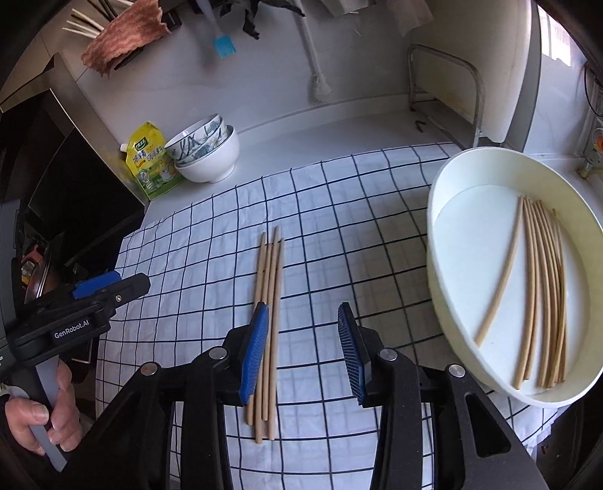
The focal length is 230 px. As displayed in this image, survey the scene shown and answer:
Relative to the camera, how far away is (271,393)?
0.666 feet

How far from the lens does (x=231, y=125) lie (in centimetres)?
42.5

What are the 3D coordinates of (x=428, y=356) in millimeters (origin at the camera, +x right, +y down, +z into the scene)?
(121, 96, 184)

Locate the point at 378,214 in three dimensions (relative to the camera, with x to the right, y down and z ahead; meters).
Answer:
(0.097, -0.054, 0.282)

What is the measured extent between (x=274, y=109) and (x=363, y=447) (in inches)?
22.02

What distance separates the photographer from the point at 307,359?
0.217 m

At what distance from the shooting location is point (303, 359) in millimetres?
218

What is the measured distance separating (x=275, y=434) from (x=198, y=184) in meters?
0.476

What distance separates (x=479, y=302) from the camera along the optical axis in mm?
171

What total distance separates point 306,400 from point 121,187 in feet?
1.850

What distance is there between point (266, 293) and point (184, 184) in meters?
0.379

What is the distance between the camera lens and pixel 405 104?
397 mm

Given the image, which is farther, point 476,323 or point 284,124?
point 284,124

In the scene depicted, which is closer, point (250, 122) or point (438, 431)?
point (438, 431)

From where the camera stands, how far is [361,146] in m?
0.371

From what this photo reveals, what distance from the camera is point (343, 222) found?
0.291m

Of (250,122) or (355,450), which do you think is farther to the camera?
(250,122)

